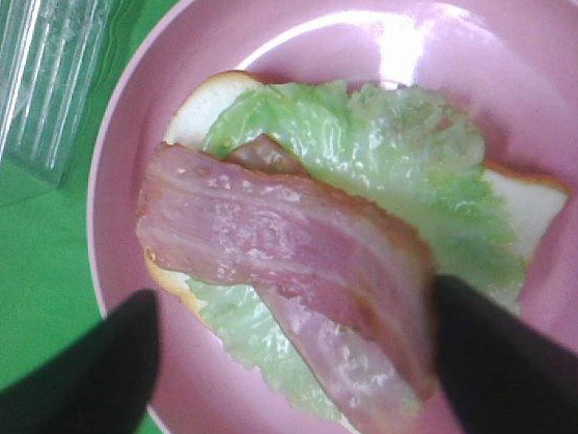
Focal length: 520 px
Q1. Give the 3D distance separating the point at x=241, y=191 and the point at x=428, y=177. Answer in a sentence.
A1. The vector from the point at x=241, y=191 to the point at x=428, y=177 has a length of 5.9 cm.

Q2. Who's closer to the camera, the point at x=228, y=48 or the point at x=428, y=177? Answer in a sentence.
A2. Between the point at x=228, y=48 and the point at x=428, y=177, the one that comes first in depth is the point at x=428, y=177.

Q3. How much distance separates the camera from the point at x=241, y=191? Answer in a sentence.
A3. The point at x=241, y=191 is at a depth of 16.8 cm.

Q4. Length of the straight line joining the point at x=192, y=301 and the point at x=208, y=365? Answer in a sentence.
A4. In the real scene, the point at x=192, y=301 and the point at x=208, y=365 are separated by 4.0 cm, point to point.

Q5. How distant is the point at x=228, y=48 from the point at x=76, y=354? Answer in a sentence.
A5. The distance separating the point at x=76, y=354 and the point at x=228, y=48 is roughly 13.6 cm.

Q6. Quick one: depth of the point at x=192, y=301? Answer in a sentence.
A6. The point at x=192, y=301 appears at a camera distance of 19.9 cm.

